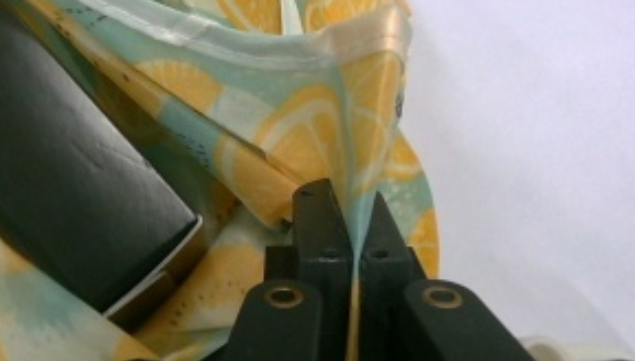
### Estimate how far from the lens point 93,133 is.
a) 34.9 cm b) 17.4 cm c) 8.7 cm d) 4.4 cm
c) 8.7 cm

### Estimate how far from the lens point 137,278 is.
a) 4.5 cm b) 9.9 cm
b) 9.9 cm

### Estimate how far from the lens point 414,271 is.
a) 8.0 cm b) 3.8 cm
a) 8.0 cm

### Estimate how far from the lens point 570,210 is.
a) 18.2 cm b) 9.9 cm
a) 18.2 cm

